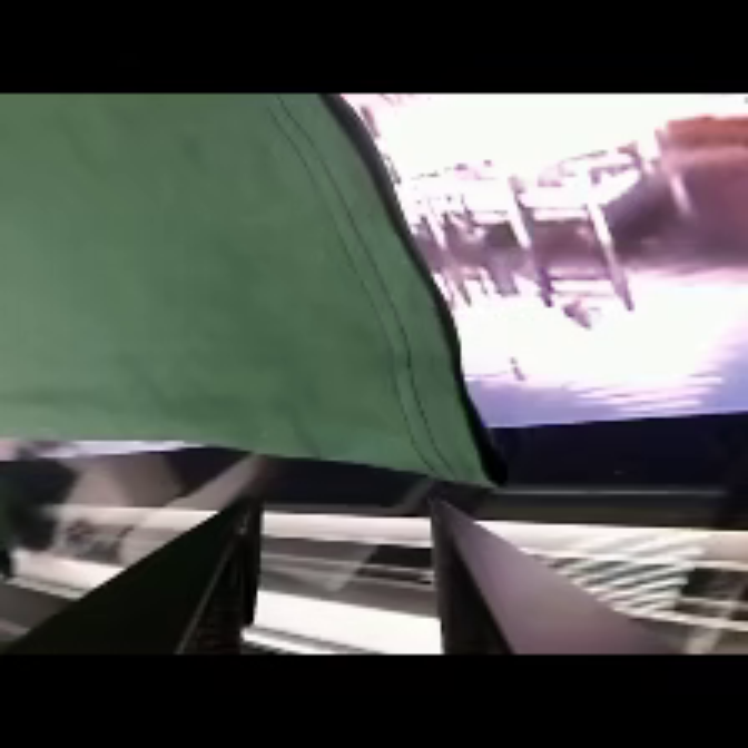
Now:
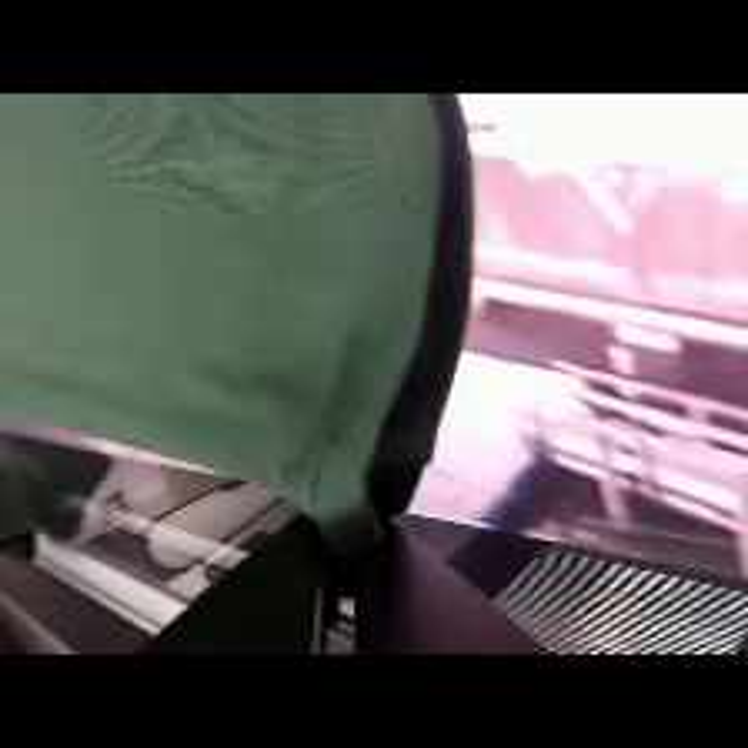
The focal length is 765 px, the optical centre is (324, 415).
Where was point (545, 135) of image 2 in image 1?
[432, 120]
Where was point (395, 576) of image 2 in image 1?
on the gripper
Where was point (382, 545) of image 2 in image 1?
on the gripper
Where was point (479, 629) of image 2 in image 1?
on the gripper
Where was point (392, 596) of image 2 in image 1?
on the gripper
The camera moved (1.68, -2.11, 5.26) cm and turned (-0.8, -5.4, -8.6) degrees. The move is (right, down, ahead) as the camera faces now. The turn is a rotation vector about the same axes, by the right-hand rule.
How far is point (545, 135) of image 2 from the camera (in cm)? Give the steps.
Match in image 1: (432, 120)
Lens distortion: small
Corrected for the turn = (432, 120) rotated by (0.8, 5.4, 8.6) degrees = (553, 127)
Shift in x = 553 - 545 = 8 px, too small to triangulate
Estimated depth ≈ 12.6 cm
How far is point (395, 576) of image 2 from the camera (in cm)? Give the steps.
Match in image 1: it moves with the camera, so can't triangulate
Estimated depth ≈ 12.4 cm
